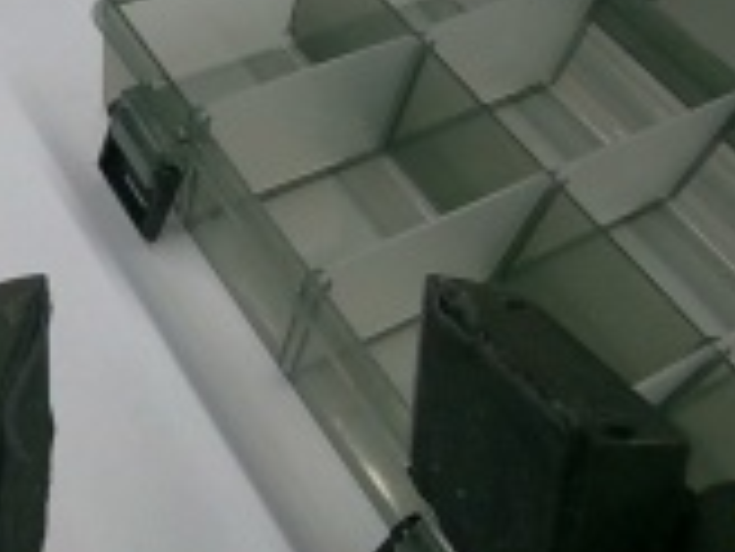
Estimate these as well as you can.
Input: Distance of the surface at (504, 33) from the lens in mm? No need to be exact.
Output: about 271mm
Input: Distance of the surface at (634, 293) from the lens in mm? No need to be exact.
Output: about 224mm
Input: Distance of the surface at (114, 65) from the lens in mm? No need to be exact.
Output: about 239mm
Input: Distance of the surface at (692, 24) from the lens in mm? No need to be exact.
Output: about 328mm
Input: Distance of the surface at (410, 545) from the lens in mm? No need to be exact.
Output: about 186mm
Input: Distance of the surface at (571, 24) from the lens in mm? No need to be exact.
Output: about 288mm
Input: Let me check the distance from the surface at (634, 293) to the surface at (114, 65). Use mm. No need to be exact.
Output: about 132mm
